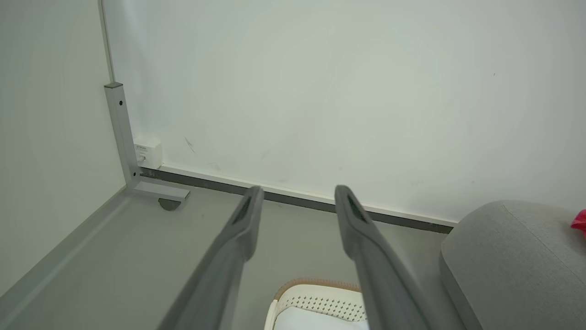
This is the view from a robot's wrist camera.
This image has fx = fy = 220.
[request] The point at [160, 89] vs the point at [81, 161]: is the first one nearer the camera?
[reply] No.
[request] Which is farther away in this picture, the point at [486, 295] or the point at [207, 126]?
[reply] The point at [207, 126].
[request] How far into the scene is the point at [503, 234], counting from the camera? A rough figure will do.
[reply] 500 millimeters.
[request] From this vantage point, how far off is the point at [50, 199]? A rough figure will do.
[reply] 437 millimeters.
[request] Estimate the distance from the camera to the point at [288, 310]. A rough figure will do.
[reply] 482 millimeters.
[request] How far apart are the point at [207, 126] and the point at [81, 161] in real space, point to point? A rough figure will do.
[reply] 342 millimeters.
